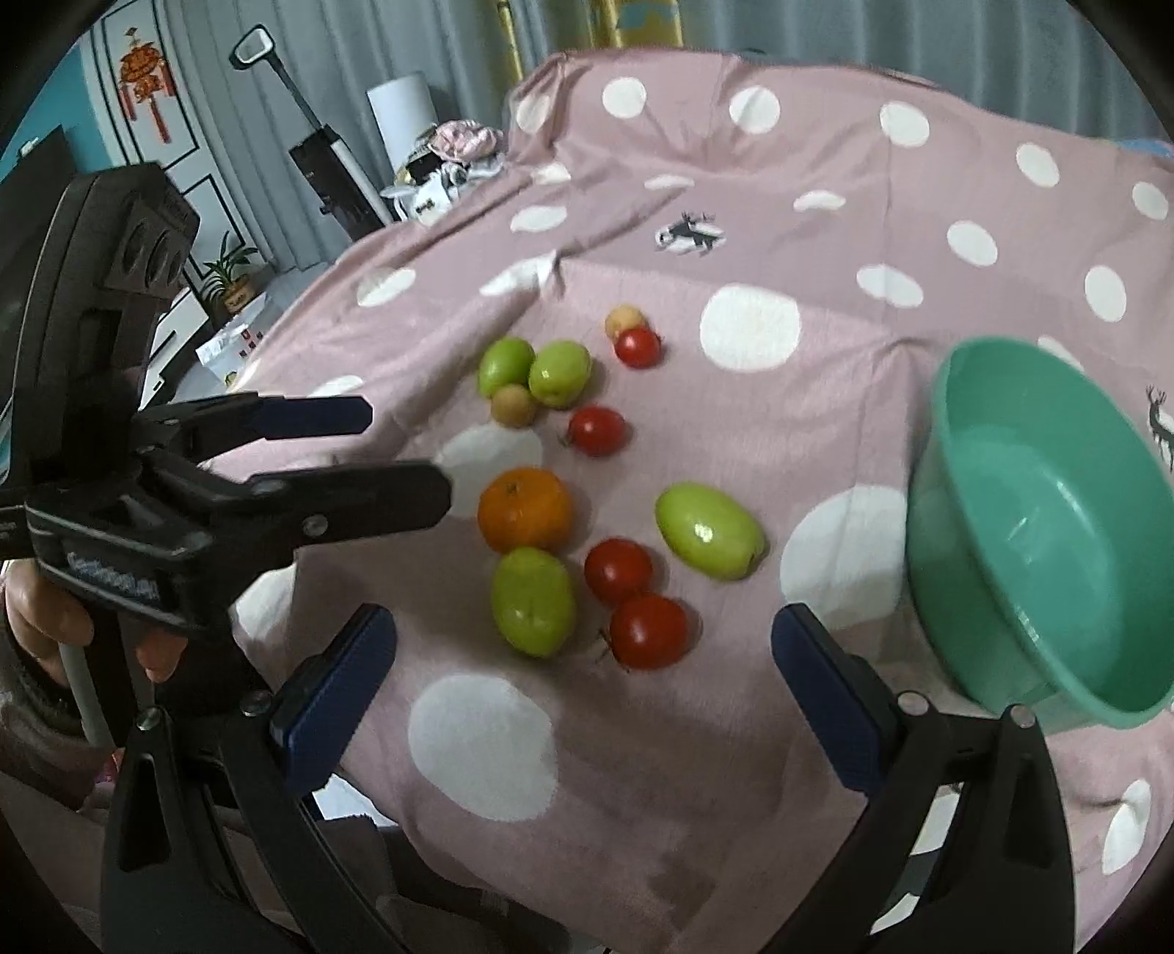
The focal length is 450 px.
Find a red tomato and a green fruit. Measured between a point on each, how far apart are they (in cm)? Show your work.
Red tomato: at (617, 568), depth ≈ 18.7 cm
Green fruit: at (706, 528), depth ≈ 18.3 cm
Gap in the image plane ≈ 4.1 cm
Depth gap = 18.7 − 18.3 = 0.4 cm
Total distance = √(gap in the image plane² + depth gap²) = √(4.1² + 0.4²) = 4.1 cm
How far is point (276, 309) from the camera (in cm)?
81.5
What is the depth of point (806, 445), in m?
0.23
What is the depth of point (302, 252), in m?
1.61
